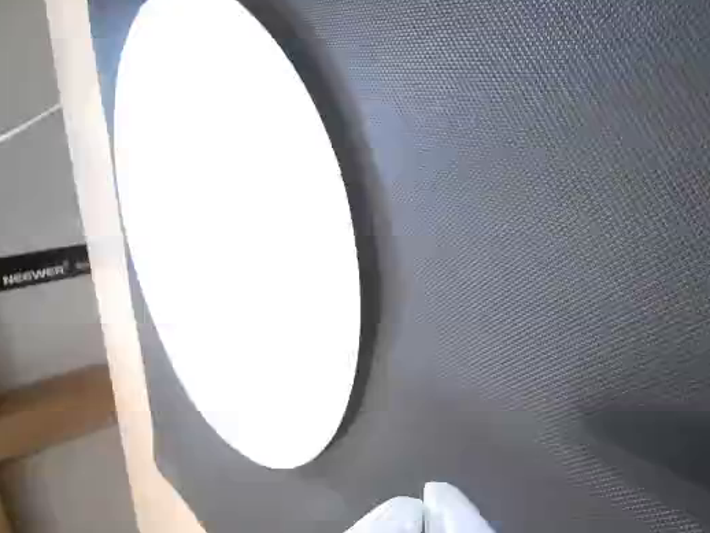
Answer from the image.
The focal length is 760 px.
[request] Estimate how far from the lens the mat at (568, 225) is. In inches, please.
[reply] 5.2
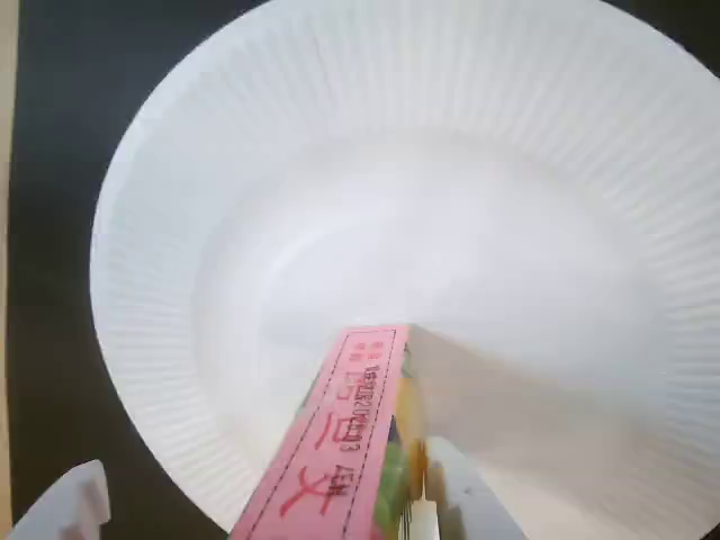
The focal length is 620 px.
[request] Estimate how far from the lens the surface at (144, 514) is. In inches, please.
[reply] 8.6
